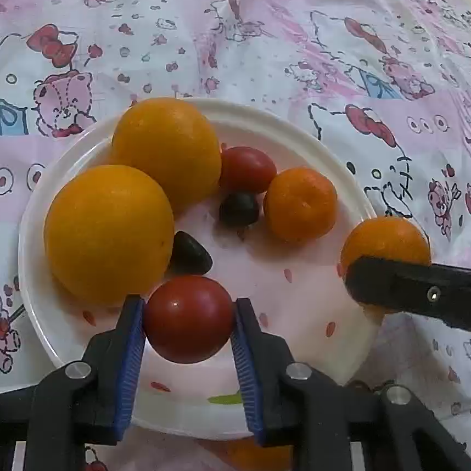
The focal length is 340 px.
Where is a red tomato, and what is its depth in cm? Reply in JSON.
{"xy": [188, 320], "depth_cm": 10.3}
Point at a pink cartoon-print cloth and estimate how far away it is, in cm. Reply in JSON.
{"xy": [129, 7], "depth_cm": 25.5}
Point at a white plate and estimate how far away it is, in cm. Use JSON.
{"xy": [31, 254], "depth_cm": 15.1}
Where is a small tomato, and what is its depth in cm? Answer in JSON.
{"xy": [247, 169], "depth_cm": 19.1}
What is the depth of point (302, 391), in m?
0.070
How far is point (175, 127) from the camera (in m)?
0.162
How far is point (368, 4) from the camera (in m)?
0.322
